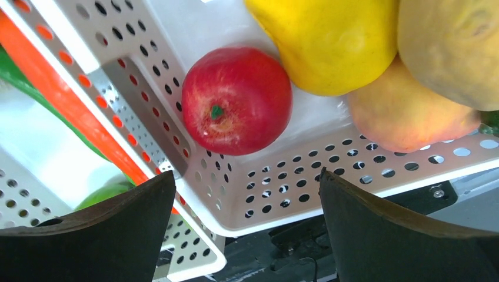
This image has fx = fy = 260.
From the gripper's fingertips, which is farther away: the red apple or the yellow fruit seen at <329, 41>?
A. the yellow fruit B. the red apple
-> A
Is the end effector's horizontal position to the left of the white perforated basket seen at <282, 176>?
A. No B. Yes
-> B
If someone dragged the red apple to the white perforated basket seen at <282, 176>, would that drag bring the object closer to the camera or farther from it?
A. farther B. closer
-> A
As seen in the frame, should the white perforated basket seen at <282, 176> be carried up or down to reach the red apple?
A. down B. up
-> B
